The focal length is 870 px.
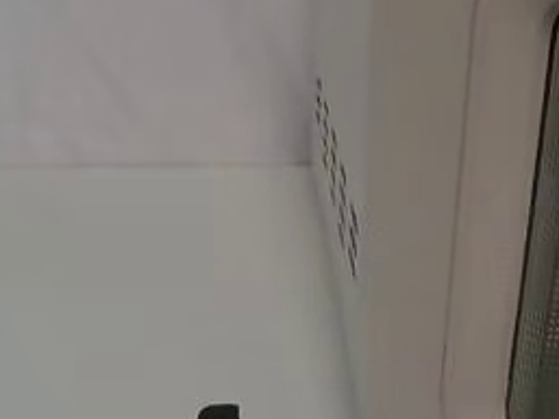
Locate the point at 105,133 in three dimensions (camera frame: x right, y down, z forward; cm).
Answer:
(-11.0, -4.9, 56.2)

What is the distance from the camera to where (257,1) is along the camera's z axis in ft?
1.714

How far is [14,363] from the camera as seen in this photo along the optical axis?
39.3 centimetres

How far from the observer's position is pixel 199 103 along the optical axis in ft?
1.816

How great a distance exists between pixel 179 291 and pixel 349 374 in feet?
0.342

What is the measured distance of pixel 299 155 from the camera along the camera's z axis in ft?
1.873

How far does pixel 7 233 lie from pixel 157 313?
4.62 inches

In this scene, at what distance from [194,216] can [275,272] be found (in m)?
0.076

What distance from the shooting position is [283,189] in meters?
0.545

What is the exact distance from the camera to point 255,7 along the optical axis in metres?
0.524

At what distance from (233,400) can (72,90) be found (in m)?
0.258

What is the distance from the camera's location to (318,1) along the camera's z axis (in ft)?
1.600

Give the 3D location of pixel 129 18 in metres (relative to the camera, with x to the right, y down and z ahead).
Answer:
(-0.090, -0.117, 0.527)

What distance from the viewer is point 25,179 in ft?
1.817

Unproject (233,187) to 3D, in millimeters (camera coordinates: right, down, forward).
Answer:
(-27, -14, 544)

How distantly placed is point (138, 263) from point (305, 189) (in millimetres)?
126

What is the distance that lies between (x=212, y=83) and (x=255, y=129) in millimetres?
41

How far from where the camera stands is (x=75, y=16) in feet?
1.724
